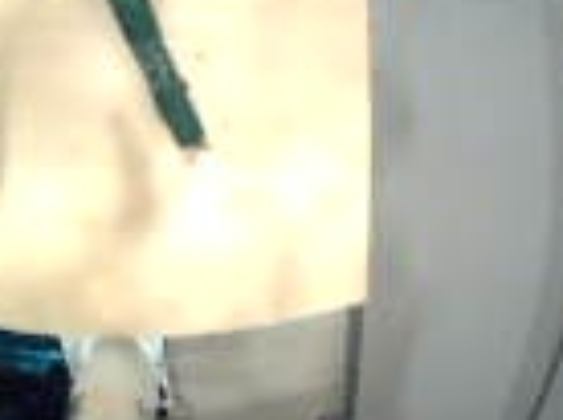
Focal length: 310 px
**Question:** How far does pixel (271,59) lie from the point of view of this shot?
A. 9 cm B. 14 cm C. 23 cm D. 37 cm
**Answer:** D

**Question:** how far apart pixel (438,87) and pixel (161,177)
A. 82 cm B. 133 cm C. 354 cm D. 217 cm
**Answer:** A

**Question:** If I'm looking through this camera, how far away is pixel (405,67)?
A. 42 cm B. 90 cm C. 193 cm
**Answer:** B

**Question:** Judging from the image, how far is pixel (271,59) from pixel (405,67)?
A. 20 cm B. 140 cm C. 39 cm D. 73 cm
**Answer:** D

**Question:** Which one is closer up, pixel (161,177) or pixel (438,87)?
A. pixel (161,177) B. pixel (438,87)
**Answer:** A

**Question:** Give me the depth of pixel (483,332).
A. 79 cm B. 48 cm
**Answer:** A

**Question:** What's the spatial distance between pixel (483,332) and pixel (124,364)?
A. 173 cm B. 88 cm C. 45 cm D. 23 cm
**Answer:** B

**Question:** Work out how far pixel (124,364) is from the camera's viewpoint.
A. 63 cm B. 40 cm
**Answer:** B

